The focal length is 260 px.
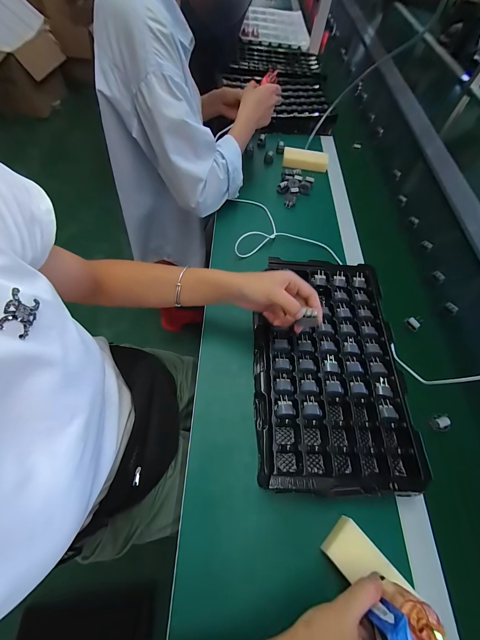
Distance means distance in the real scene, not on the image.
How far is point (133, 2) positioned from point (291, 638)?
85.3 cm

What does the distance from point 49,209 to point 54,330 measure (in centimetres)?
12.6

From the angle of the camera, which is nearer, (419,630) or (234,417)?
(419,630)

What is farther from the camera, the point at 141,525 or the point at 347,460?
the point at 141,525

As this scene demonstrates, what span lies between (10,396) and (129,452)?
0.943 feet

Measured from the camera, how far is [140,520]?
1.439 feet

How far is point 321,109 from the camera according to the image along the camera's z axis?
760 millimetres

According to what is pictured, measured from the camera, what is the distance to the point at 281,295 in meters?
0.340

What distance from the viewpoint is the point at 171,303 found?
406 millimetres

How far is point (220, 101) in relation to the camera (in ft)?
2.223

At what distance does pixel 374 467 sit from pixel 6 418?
408mm

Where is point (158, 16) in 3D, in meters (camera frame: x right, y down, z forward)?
(-0.125, -0.467, 0.399)

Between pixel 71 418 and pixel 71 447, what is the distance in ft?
0.088

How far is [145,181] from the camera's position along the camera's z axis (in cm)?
62.2

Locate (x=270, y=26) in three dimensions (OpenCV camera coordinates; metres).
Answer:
(0.132, -1.264, 1.118)

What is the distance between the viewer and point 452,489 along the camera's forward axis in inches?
17.27

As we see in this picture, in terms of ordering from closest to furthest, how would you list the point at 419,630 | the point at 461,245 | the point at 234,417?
the point at 419,630
the point at 234,417
the point at 461,245

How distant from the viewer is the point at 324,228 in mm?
611

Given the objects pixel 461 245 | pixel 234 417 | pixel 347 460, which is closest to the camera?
pixel 347 460

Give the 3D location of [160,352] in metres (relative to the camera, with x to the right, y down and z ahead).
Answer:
(-0.190, 0.077, 0.616)

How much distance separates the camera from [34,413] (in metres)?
0.205

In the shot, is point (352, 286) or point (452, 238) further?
point (452, 238)

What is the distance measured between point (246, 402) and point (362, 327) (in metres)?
0.230
